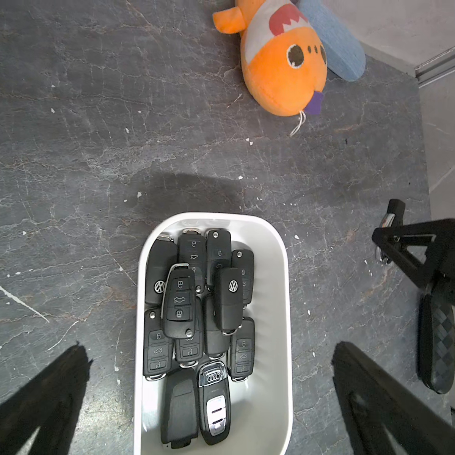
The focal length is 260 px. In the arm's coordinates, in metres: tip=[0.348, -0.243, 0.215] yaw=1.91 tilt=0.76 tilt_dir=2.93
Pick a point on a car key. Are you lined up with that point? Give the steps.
Car key: at (240, 361)
Where the gripper would land, going straight down: (140, 306)
Error right in the picture: about 0.128 m
Error up in the picture: about -0.075 m
Picture right, in the arm's axes = (cos(yaw), sin(yaw)) = (cos(1.91), sin(1.91)) = (-0.333, 0.943)
Picture up, in the arm's axes = (-sin(yaw), cos(yaw)) = (-0.943, -0.333)
Move = error right * picture right + error up * picture up = 0.128 * (-0.333, 0.943) + (-0.075) * (-0.943, -0.333) = (0.028, 0.146) m
Target = tip + move = (0.348, -0.243) + (0.028, 0.146) = (0.376, -0.097) m
Length of the move = sqrt(0.028^2 + 0.146^2) = 0.149 m
Lined up (within 0.02 m)? 0.149 >= 0.02, so no
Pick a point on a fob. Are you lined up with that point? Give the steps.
Fob: at (215, 405)
Where the gripper would land, going straight down: (140, 306)
Error right in the picture: about 0.098 m
Error up in the picture: about -0.114 m
Picture right, in the arm's axes = (cos(yaw), sin(yaw)) = (cos(1.91), sin(1.91)) = (-0.333, 0.943)
Picture up, in the arm's axes = (-sin(yaw), cos(yaw)) = (-0.943, -0.333)
Move = error right * picture right + error up * picture up = 0.098 * (-0.333, 0.943) + (-0.114) * (-0.943, -0.333) = (0.075, 0.130) m
Target = tip + move = (0.348, -0.243) + (0.075, 0.130) = (0.423, -0.113) m
Length of the move = sqrt(0.075^2 + 0.130^2) = 0.150 m
Lined up (within 0.02 m)? 0.150 >= 0.02, so no
